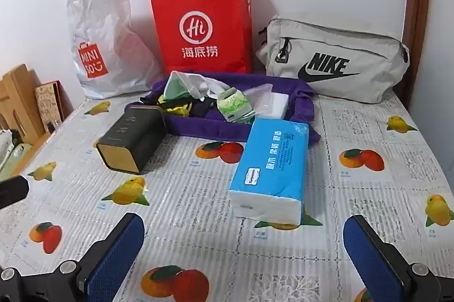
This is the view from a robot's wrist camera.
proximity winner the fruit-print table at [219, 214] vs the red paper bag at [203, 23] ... the fruit-print table
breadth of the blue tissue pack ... 3.4 in
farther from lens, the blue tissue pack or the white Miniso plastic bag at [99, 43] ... the white Miniso plastic bag
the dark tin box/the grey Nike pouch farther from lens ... the grey Nike pouch
